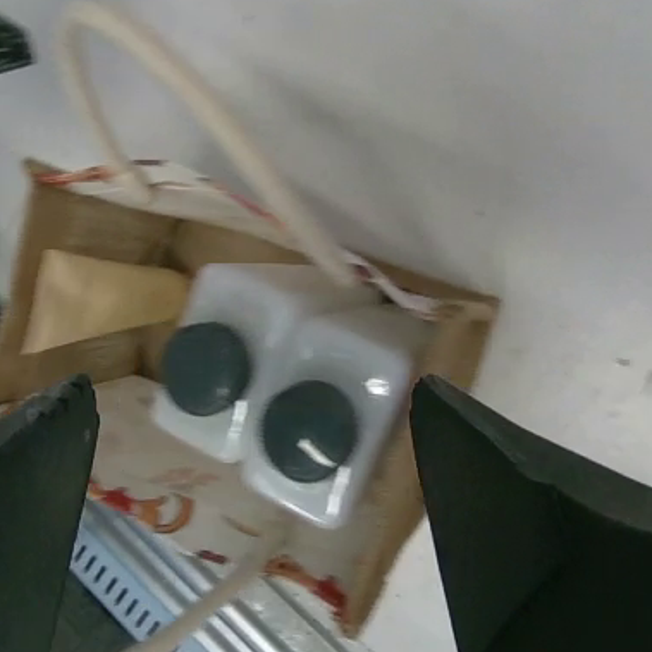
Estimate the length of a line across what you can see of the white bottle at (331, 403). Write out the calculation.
Physical size ≈ 4.9 cm
Opposite edges: (270, 372), (388, 432)
Size in pixels = √((388 − 270)² + (432 − 372)²) = 132 px
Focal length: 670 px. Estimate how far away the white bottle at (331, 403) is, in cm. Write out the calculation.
Depth = focal length × physical size / size in pixels = 670 × 4.9 / 132 = 24.9 cm
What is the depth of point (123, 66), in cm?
46.7
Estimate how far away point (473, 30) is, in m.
0.375
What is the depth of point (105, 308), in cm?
36.2
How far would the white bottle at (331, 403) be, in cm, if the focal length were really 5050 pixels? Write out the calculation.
Depth = focal length × physical size / size in pixels = 5050 × 4.9 / 132 = 187.5 cm
